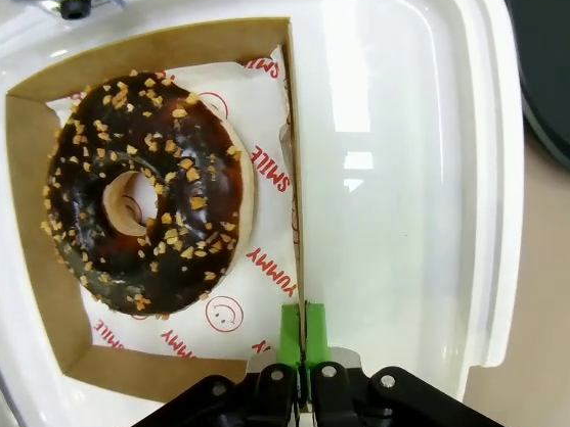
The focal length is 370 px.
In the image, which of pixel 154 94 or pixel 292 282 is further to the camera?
pixel 292 282

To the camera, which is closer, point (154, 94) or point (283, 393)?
point (283, 393)

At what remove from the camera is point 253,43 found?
0.124m

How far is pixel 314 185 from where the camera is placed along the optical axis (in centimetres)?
13.9

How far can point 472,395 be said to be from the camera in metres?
0.153

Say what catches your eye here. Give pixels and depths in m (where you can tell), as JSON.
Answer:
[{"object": "small carton", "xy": [292, 122], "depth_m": 0.127}, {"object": "chocolate donut", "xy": [144, 210]}]

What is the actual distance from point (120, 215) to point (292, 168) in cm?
7.0

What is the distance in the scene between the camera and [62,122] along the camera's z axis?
0.512ft

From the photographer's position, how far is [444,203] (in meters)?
0.129

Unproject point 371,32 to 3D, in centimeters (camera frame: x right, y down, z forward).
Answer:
(3.2, -6.6, 12.1)

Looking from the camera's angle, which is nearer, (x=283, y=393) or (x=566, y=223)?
(x=283, y=393)

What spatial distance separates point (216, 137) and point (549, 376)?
197 mm

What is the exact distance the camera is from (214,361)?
0.545 ft

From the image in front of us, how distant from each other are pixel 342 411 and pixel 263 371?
0.029 meters

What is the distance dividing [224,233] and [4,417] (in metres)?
0.246

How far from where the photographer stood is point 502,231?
4.50 inches

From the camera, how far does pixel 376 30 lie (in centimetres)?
12.0

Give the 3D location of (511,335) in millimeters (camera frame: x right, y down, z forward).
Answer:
(106, 56, 144)
